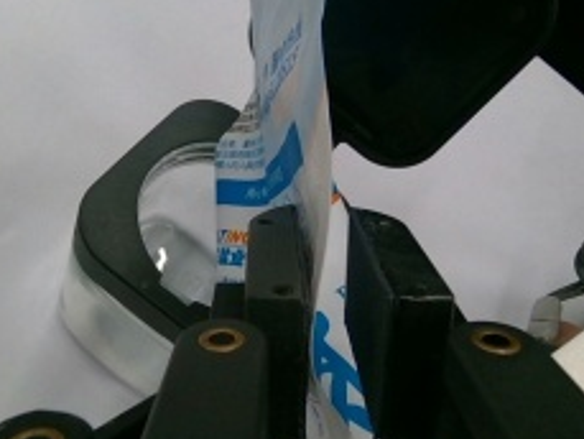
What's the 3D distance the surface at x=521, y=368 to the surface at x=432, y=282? around 1.8 centimeters
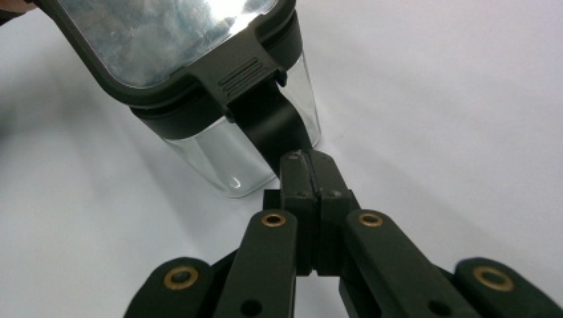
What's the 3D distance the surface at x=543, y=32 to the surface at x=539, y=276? around 14.8 centimeters
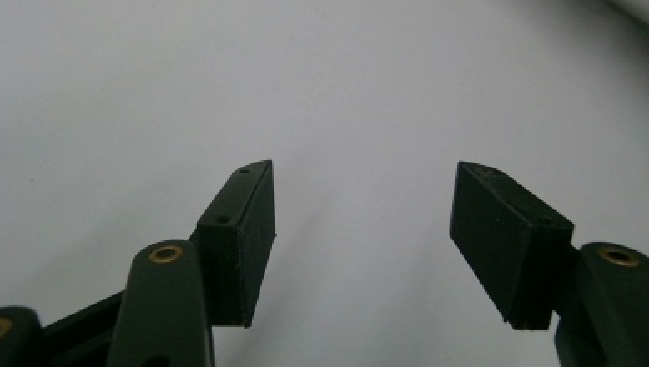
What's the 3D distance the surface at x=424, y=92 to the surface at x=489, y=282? around 15.4 centimeters
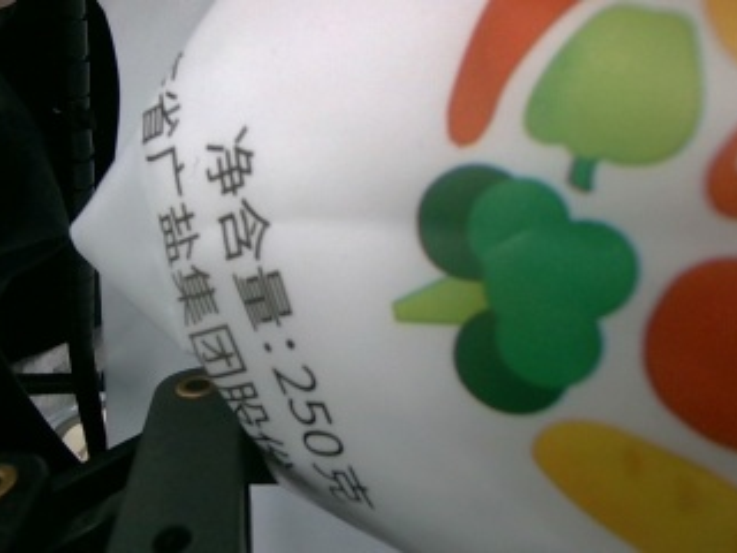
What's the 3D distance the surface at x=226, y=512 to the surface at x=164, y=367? around 17.4 centimeters
